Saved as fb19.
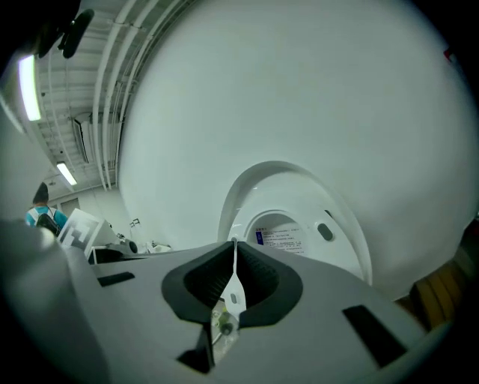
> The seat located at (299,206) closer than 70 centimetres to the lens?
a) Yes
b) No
a) Yes
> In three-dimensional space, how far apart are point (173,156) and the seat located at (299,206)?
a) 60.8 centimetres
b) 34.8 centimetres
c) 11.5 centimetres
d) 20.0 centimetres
a) 60.8 centimetres
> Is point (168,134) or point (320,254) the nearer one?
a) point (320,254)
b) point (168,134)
a) point (320,254)
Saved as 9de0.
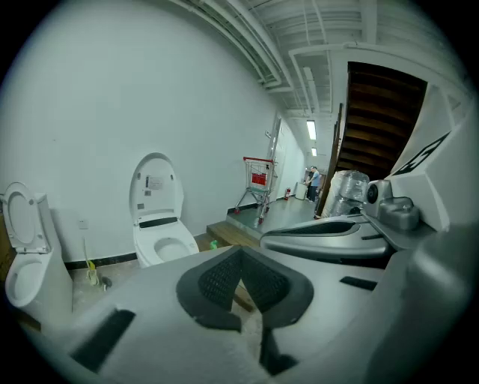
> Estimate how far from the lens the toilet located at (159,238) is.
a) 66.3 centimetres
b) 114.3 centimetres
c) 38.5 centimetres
a) 66.3 centimetres
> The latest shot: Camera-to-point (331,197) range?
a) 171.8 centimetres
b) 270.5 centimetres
a) 171.8 centimetres
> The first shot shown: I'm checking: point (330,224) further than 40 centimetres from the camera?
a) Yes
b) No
b) No
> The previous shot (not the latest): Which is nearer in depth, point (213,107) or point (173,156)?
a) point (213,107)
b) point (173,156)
a) point (213,107)
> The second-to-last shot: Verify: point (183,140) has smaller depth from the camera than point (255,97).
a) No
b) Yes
a) No
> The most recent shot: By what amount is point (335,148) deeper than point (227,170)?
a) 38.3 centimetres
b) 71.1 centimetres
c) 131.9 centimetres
b) 71.1 centimetres
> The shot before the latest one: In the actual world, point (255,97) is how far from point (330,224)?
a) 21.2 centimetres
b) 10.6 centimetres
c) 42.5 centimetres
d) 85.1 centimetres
c) 42.5 centimetres
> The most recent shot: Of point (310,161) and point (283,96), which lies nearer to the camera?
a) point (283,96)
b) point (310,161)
a) point (283,96)
